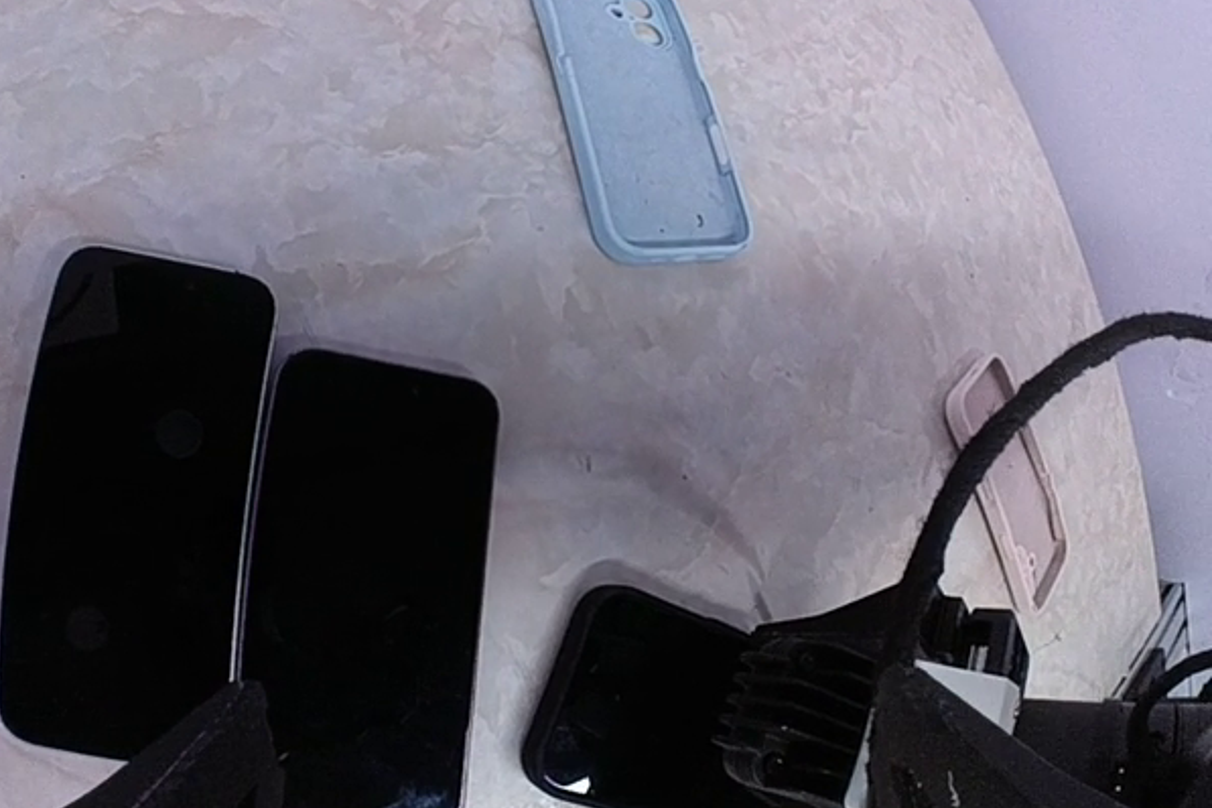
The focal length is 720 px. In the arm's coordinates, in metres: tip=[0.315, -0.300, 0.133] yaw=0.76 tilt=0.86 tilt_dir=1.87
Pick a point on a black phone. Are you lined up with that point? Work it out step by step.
Black phone: at (366, 581)
Going straight down, the gripper lands at: (388, 651)
Error right in the picture ≈ -0.007 m
Error up in the picture ≈ 0.020 m
Picture right, in the arm's axes = (cos(yaw), sin(yaw)) = (cos(0.76), sin(0.76)) = (0.725, 0.689)
Picture up, in the arm's axes = (-sin(yaw), cos(yaw)) = (-0.689, 0.725)
Move = error right × picture right + error up × picture up = -0.007 × (0.725, 0.689) + 0.020 × (-0.689, 0.725) = (-0.019, 0.010) m
Goal = tip + move = (0.315, -0.300) + (-0.019, 0.010) = (0.296, -0.290) m
Length of the move = √((-0.019)² + 0.010²) = 0.021 m
Lined up (within 0.02 m)? 0.021 ≥ 0.02, so no
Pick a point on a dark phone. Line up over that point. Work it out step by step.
Dark phone: at (632, 707)
Going straight down, the gripper lands at: (388, 651)
Error right in the picture ≈ 0.081 m
Error up in the picture ≈ -0.023 m
Picture right, in the arm's axes = (cos(yaw), sin(yaw)) = (cos(0.76), sin(0.76)) = (0.725, 0.689)
Picture up, in the arm's axes = (-sin(yaw), cos(yaw)) = (-0.689, 0.725)
Move = error right × picture right + error up × picture up = 0.081 × (0.725, 0.689) + (-0.023) × (-0.689, 0.725) = (0.075, 0.039) m
Goal = tip + move = (0.315, -0.300) + (0.075, 0.039) = (0.390, -0.261) m
Length of the move = √(0.075² + 0.039²) = 0.085 m
Lined up before the move (within 0.02 m)? 0.085 ≥ 0.02, so no
